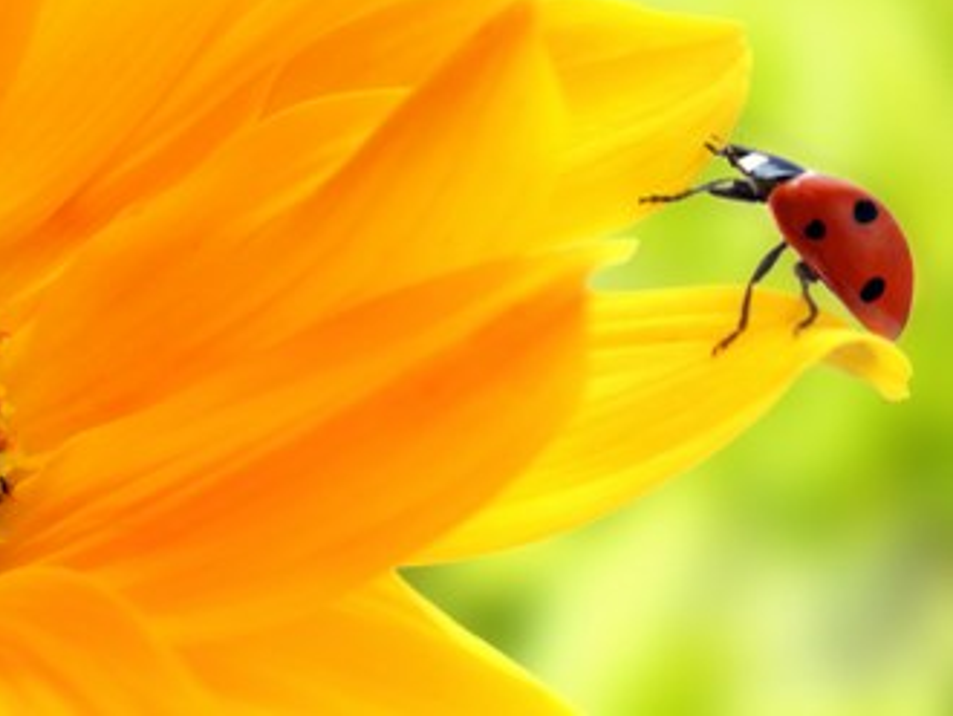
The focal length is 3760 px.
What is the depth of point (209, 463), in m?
0.120
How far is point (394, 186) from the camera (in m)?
0.120
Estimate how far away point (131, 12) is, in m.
0.142
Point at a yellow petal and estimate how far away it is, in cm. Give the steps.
Location: (313, 454)
Opposite edges: (12, 564), (579, 327)
Apparent span = √((579 − 12)² + (564 − 327)²) = 615 px
Actual span ≈ 1.9 cm
Depth = focal length × actual span / apparent span = 3760 × 1.9 / 615 = 11.6 cm
